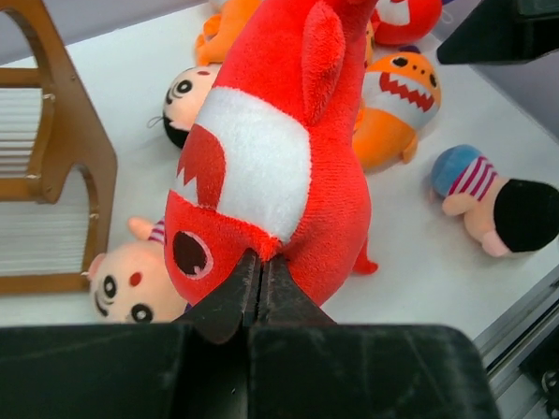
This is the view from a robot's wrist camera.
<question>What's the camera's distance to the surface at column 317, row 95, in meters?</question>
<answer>0.143 meters</answer>
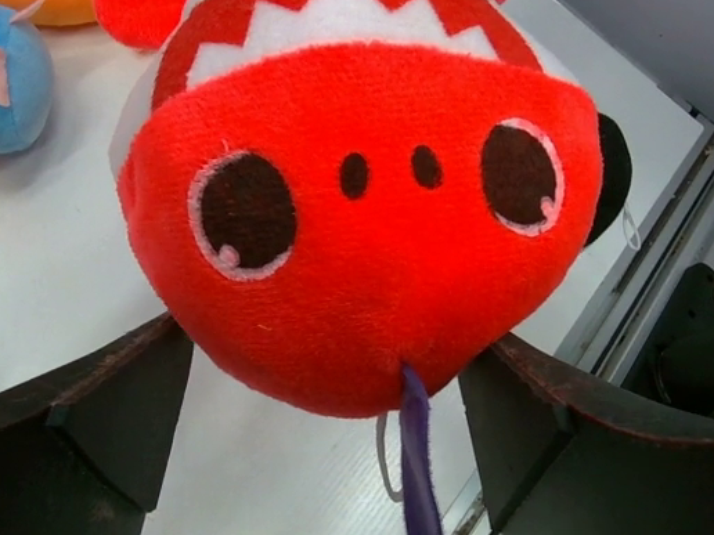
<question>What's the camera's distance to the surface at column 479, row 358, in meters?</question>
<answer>0.135 meters</answer>
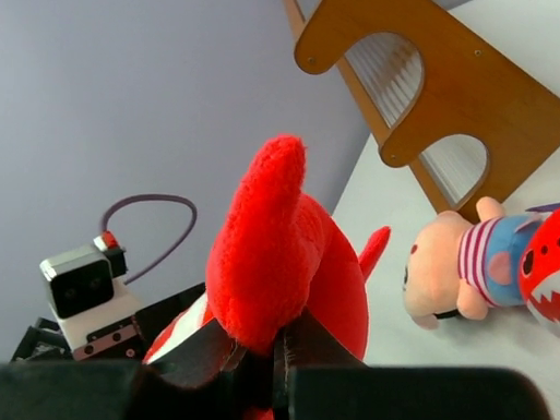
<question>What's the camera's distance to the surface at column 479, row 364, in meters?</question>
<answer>0.442 meters</answer>
